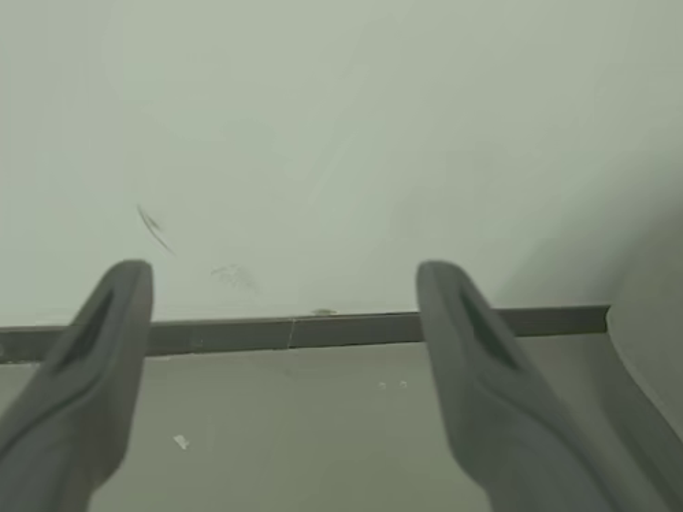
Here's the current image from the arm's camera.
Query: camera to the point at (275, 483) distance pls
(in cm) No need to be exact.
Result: 59 cm.
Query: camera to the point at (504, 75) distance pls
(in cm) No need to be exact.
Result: 59 cm.
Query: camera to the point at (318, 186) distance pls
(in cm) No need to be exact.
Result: 63 cm.
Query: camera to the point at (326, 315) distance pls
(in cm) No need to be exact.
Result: 76 cm.
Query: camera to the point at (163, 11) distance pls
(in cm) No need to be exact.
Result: 48 cm.
